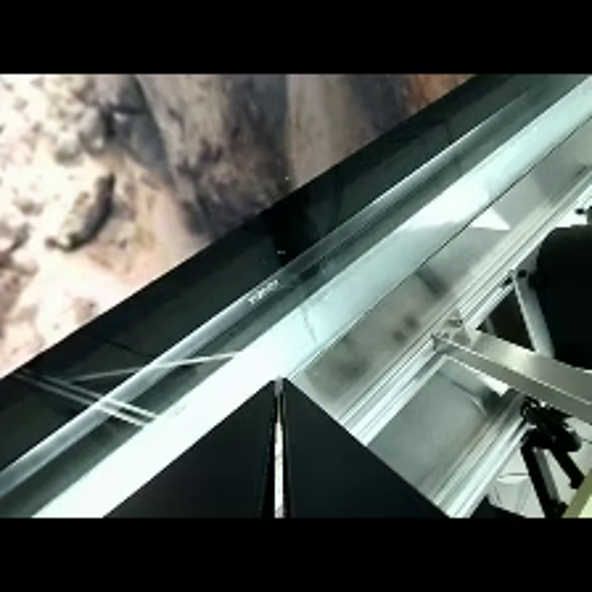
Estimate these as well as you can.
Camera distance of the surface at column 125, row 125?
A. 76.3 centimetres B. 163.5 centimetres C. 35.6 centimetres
C
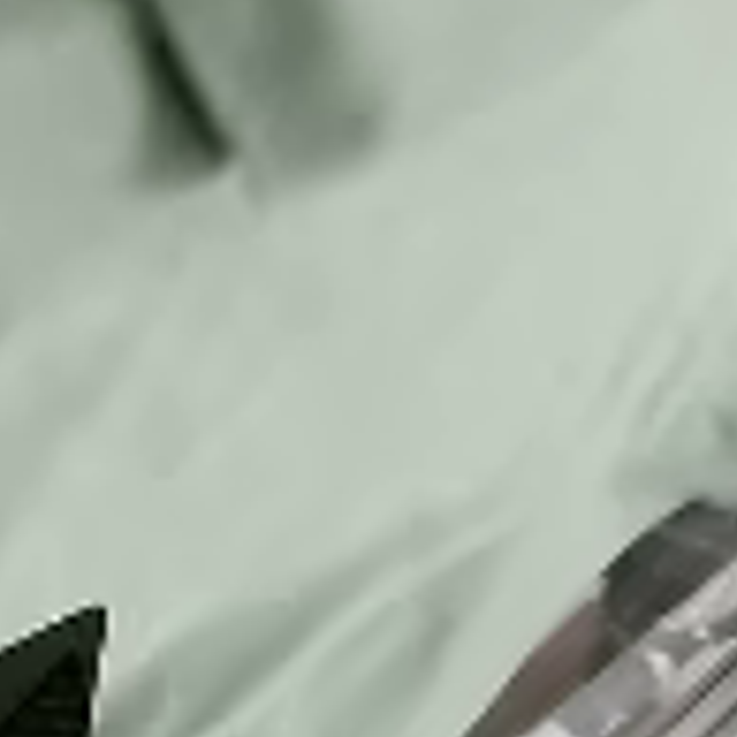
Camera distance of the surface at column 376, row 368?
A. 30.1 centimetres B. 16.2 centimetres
A
